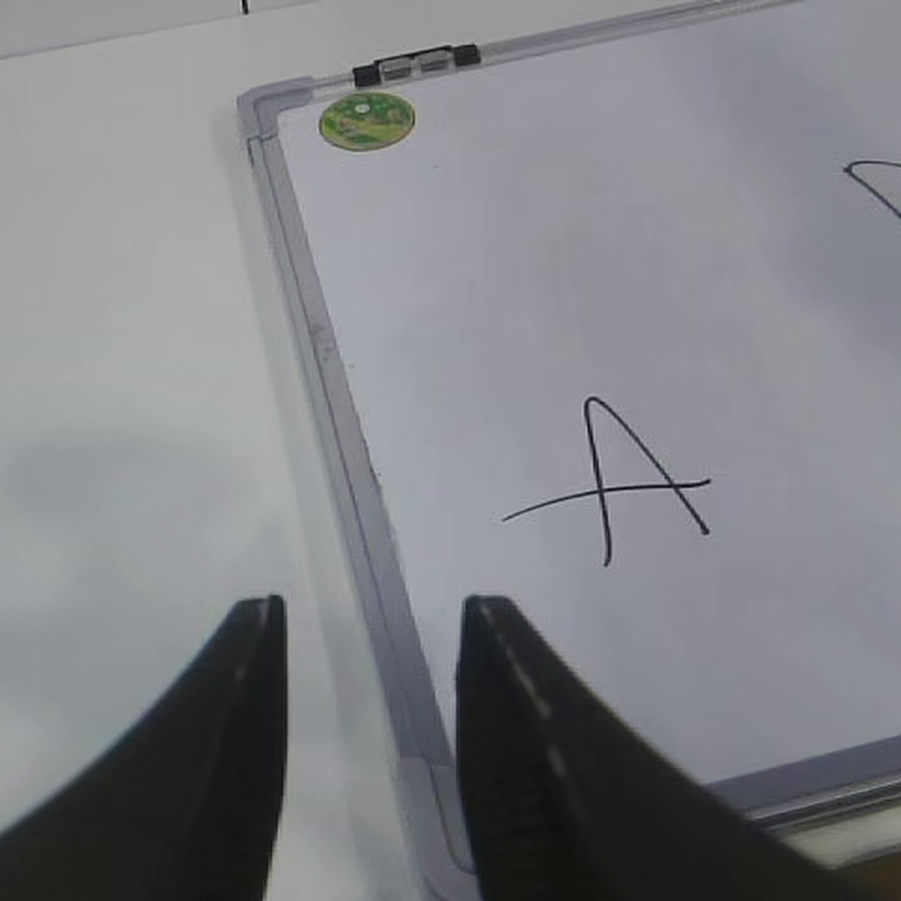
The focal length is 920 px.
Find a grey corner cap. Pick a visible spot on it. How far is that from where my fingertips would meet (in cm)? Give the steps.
Where the fingertips would meet: at (372, 663), depth ≈ 12.0 cm
Grey corner cap: at (261, 107), depth ≈ 59.0 cm
Forward = object depth − fingertip depth = 59.0 − 12.0 = 47.0 cm
Right of the fingertips ≈ -6.1 cm
Down from the fingertips ≈ -23.0 cm
Distance = √(forward² + right² + down²) = √(47.0² + (-6.1)² + (-23.0)²) = 52.7 cm
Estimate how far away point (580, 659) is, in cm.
34.7
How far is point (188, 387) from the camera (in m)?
0.450
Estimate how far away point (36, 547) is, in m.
0.399
